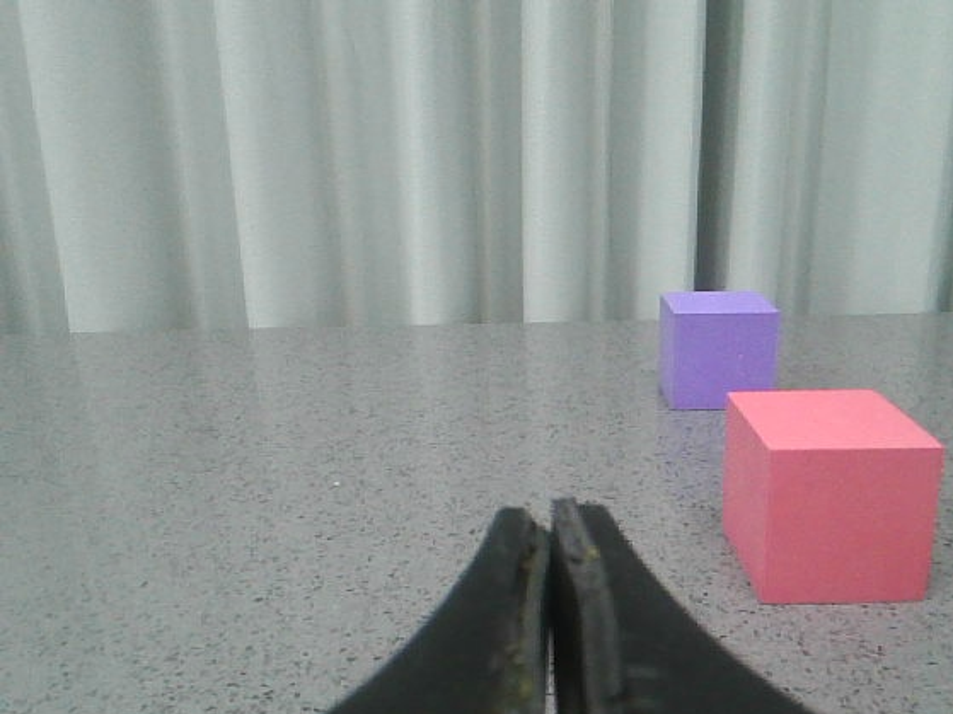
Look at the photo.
Input: Does moving the purple cube @ (718, 336) to where the pink-red cube @ (831, 472) is mean moving it farther from the camera or closer to the camera?
Output: closer
Input: Direction in the image for moving the pink-red cube @ (831, 472) to the purple cube @ (718, 336)? Answer up or down.
Output: up
Input: Is a gripper opening of 10 centimetres too small to fit around the purple cube @ (718, 336)? (Y/N)
Output: N
